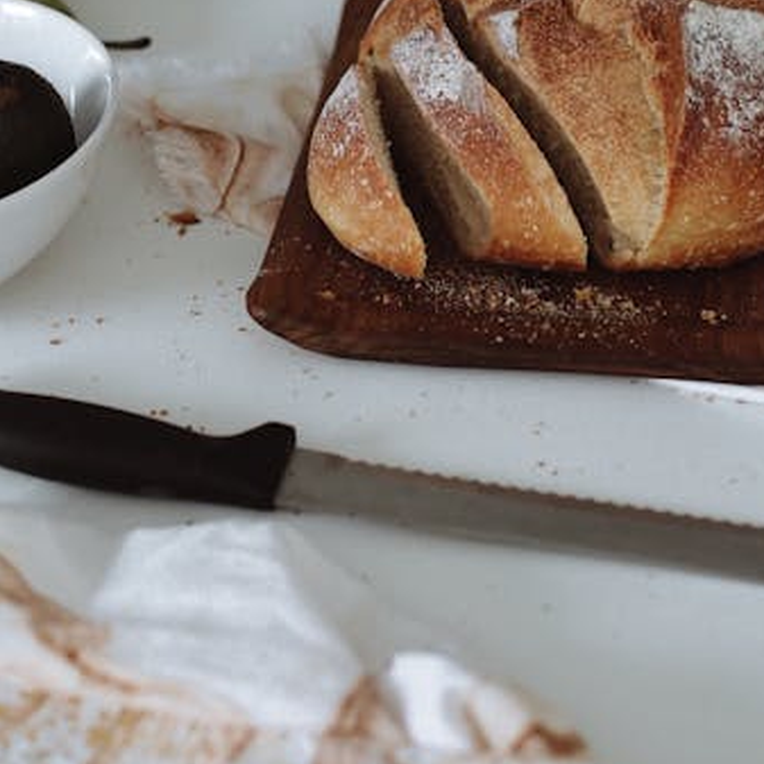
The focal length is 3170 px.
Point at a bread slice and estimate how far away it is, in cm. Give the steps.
Location: (465, 141)
Opposite edges: (379, 5), (547, 266)
Size in the image = √((547 - 379)² + (266 - 5)²) = 310 px
True size ≈ 10.4 cm
Depth = focal length × true size / size in the image = 3170 × 10.4 / 310 = 106.3 cm
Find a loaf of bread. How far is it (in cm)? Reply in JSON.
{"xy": [601, 94], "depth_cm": 107.2}
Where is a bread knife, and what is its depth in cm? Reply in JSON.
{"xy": [363, 484], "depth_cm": 99.9}
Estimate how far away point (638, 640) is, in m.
0.958
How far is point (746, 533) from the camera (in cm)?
98.2
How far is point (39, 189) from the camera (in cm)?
104.5
